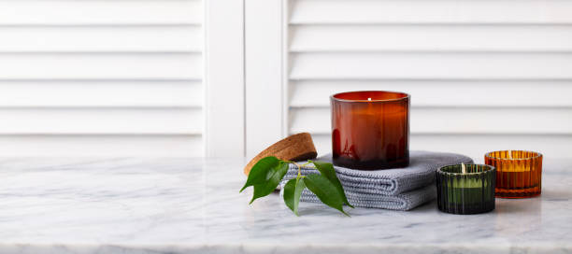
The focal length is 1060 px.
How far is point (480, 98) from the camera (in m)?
1.481
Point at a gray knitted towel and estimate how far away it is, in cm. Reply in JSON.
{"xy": [388, 181], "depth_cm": 114.7}
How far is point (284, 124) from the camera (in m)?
1.500
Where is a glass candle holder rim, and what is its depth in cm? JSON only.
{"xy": [371, 101], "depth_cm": 118.5}
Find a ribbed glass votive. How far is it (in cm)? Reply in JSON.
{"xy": [465, 189], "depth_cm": 113.5}
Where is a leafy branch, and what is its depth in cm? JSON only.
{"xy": [298, 184], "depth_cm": 114.6}
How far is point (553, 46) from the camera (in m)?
1.462
